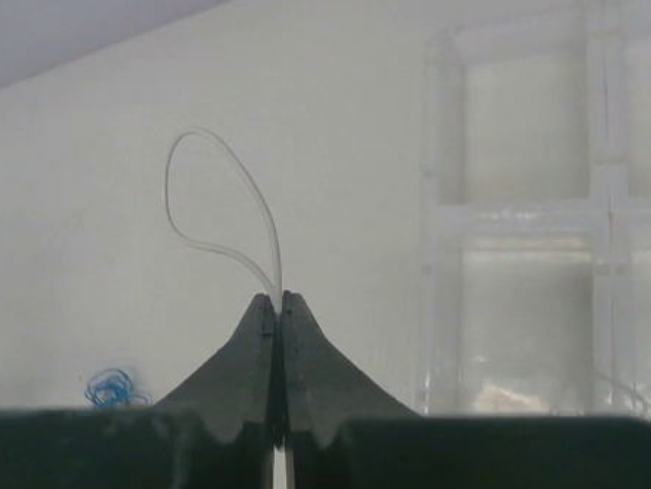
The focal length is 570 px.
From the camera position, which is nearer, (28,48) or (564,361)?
(564,361)

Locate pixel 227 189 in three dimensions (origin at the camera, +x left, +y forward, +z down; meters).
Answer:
(0.106, 0.606, -0.060)

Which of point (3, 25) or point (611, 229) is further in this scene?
point (3, 25)

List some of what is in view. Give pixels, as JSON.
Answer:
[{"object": "white cable", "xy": [170, 184]}]

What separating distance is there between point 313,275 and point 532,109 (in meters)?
0.241

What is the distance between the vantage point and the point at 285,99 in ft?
1.953

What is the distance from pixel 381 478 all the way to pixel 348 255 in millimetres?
507

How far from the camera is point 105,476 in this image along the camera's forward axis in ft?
0.101

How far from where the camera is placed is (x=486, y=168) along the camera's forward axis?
0.484m

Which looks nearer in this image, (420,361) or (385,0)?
(420,361)

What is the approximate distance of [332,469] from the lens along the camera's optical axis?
41mm

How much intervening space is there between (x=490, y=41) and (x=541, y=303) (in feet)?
0.714

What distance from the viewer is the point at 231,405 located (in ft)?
0.256

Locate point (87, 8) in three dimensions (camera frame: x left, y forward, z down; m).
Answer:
(0.287, 0.659, -0.286)

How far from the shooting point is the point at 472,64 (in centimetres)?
50.1

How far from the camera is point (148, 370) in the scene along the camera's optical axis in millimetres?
615

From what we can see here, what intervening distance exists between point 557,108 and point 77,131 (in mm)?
579

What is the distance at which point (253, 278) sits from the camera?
57.6cm
